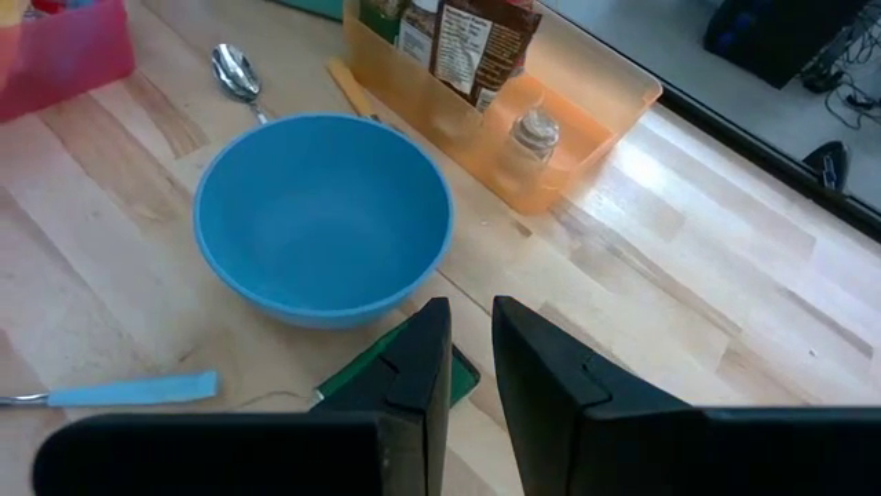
Tell me whether the jaws would still fall short of the blue bowl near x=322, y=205 once pushed 40 cm along their axis.
Nope

For the fingertips to meet the light-blue-handled utensil near x=175, y=387, what sideways, vertical and forward/back shift is required? Tell me briefly.
That's 15.8 cm left, 10.6 cm down and 10.8 cm forward.

How far must I translate sideways so my jaws align with the blue bowl? Tell me briefly.
My estimate is 9.6 cm left.

